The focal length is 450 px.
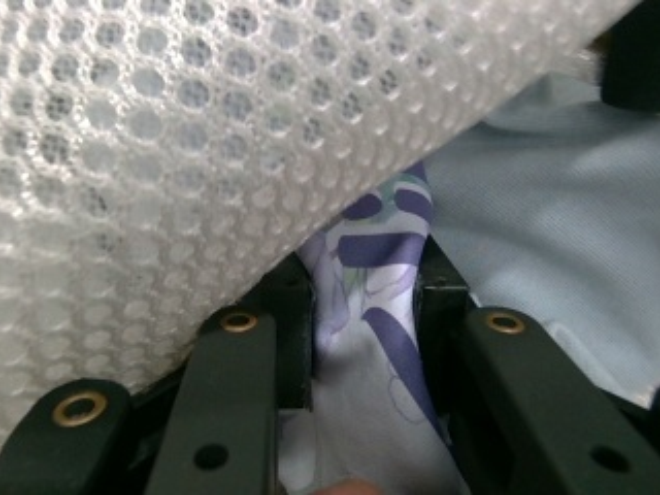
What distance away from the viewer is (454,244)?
0.146 metres

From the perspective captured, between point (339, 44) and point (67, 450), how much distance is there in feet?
0.209

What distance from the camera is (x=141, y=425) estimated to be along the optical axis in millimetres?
67

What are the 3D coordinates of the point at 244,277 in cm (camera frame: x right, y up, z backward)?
(-1.5, -0.5, -7.9)

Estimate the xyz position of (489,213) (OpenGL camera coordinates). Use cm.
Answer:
(5.3, 1.1, -15.3)

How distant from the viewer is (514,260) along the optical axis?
14.8cm

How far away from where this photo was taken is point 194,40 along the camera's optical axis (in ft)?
0.195

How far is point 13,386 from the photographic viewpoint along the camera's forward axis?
0.068 metres

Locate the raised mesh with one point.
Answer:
[120, 155]

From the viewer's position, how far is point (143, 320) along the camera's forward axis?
0.072 meters

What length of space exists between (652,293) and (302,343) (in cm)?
12.2

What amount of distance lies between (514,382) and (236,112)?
5.5 centimetres

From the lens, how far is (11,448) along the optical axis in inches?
2.08

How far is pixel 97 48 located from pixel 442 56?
0.048 meters

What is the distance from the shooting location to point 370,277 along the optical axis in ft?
0.285
